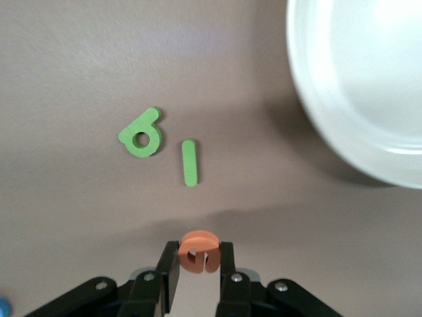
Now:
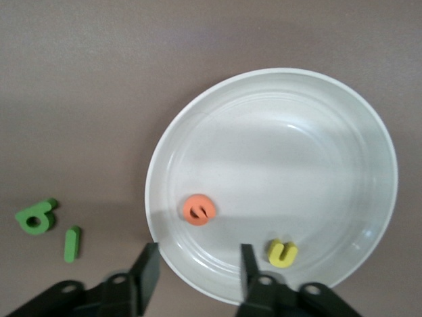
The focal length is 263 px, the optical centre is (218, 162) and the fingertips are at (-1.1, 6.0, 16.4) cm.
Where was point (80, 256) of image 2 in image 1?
[202, 177]
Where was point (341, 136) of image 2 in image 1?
out of view
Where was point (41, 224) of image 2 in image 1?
[150, 141]
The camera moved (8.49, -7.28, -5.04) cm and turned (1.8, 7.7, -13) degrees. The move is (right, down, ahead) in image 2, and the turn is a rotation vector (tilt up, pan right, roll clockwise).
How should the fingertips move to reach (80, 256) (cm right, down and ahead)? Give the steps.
Match in image 1: (202, 177)
Lens distortion: small
Without the rotation = (202, 177) rotated by (-1.8, -7.7, 13) degrees = (162, 177)
Disparity in x = 162 − 80 = 82 px
Pixels from centre = 162 − 218 = -56 px
Depth = (focal length × move right − pixels from centre × move ahead) ÷ disparity = (263 × 8.49 − (-56) × (-5.04)) ÷ 82 = (2232.87 − 282.24) ÷ 82 = 1950.63 ÷ 82 = 23.8 cm
Right of the camera = (x − centre x) × depth ÷ focal length = (80 − 218) × 23.8 ÷ 263 = -12.5 cm
Down from the camera = (y − centre y) × depth ÷ focal length = (256 − 162) × 23.8 ÷ 263 = 8.5 cm
Offset = (right, down, depth) − fingertips = (-12.5, 8.5, 23.8) − (-1.1, 6.0, 16.4) = (-11.4, 2.5, 7.4) cm
Between the fingers? no
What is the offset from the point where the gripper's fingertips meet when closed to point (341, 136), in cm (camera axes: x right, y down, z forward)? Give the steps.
Match in image 1: out of view, so can't triangulate
Depth ≈ 21.2 cm
Right of the camera ≈ 10.1 cm
Down from the camera ≈ -2.2 cm
Offset = (right, down, depth) − fingertips = (10.1, -2.2, 21.2) − (-1.1, 6.0, 16.4) = (11.2, -8.2, 4.8) cm
Between the fingers? no
